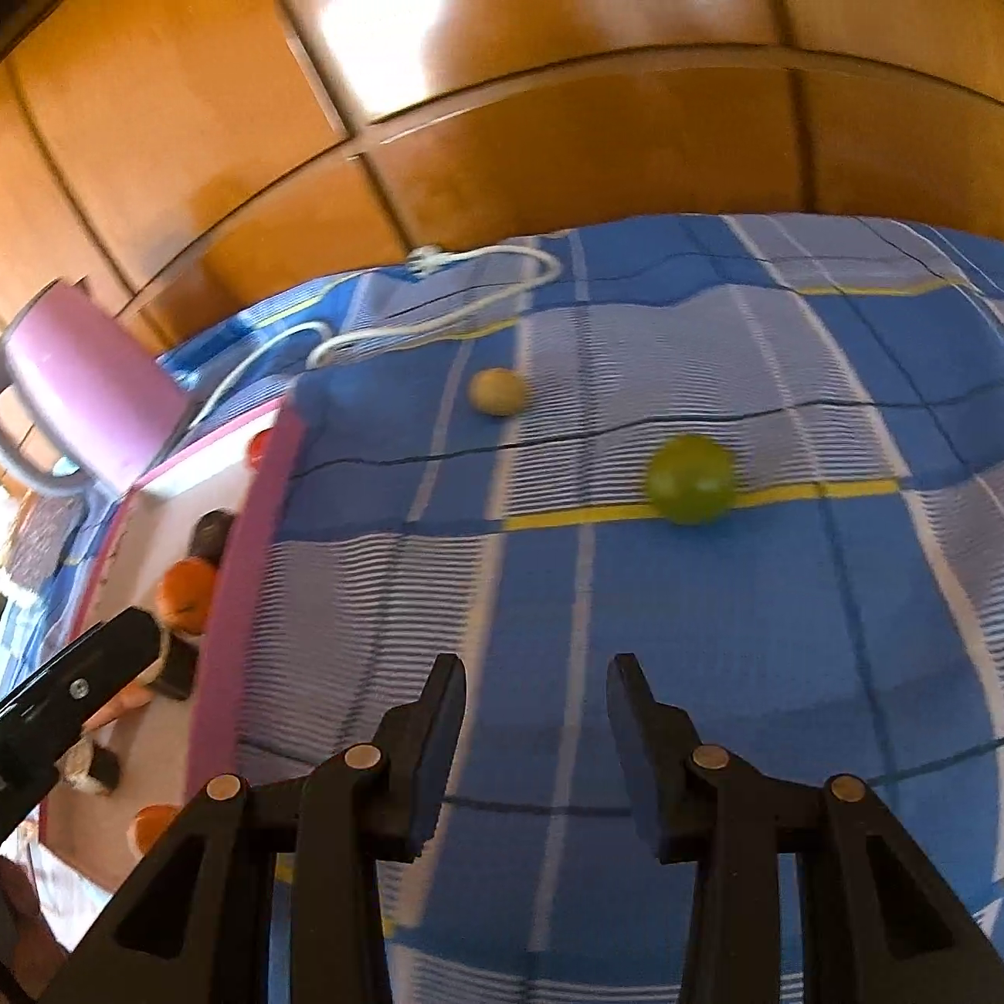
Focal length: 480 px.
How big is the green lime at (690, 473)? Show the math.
Real size: about 3.1 cm
Edge pixels: (690, 434), (690, 524)
Size in pixels = 524 - 434 = 90 px
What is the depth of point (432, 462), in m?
0.23
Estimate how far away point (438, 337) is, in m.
0.29
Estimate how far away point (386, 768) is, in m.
0.07
